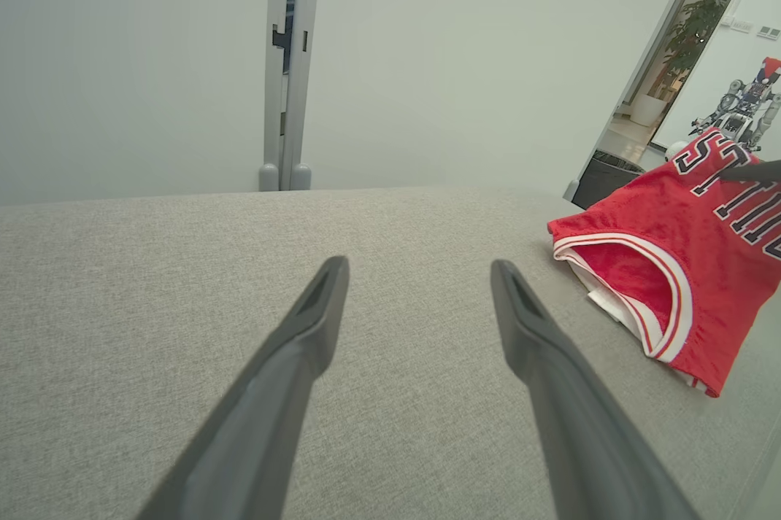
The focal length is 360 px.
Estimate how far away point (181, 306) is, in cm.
24.2
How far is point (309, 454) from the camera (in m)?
0.19
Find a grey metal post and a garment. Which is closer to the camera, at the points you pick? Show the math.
Grey metal post: at (298, 98), depth: about 70.8 cm
Garment: at (679, 270), depth: about 35.1 cm
Depths: 35.1 < 70.8
Closer: garment
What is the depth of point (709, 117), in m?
2.96
